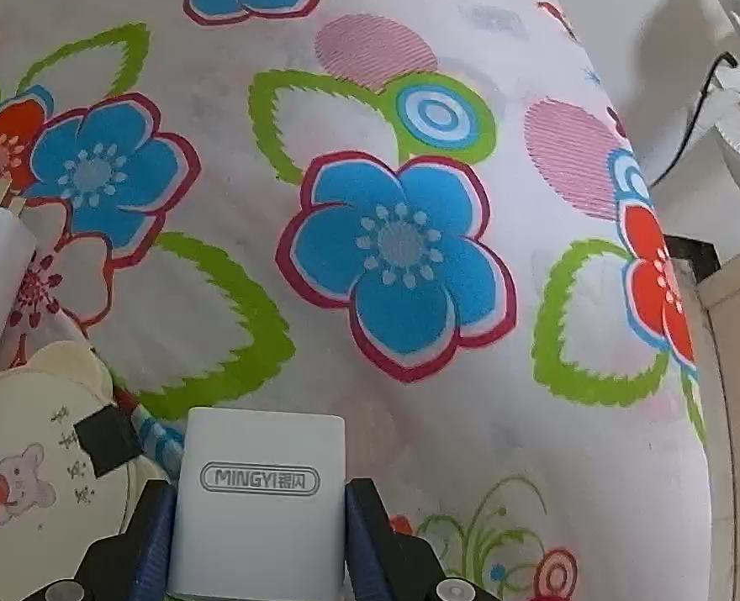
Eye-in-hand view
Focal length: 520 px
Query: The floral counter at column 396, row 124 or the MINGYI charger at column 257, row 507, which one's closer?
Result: the MINGYI charger
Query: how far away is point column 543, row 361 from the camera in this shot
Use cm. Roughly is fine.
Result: approx. 17 cm
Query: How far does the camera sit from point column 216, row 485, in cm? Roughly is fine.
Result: approx. 10 cm
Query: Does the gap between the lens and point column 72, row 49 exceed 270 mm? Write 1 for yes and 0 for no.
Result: 0
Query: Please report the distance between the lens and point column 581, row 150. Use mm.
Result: approx. 211 mm
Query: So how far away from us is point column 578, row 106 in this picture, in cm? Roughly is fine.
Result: approx. 22 cm
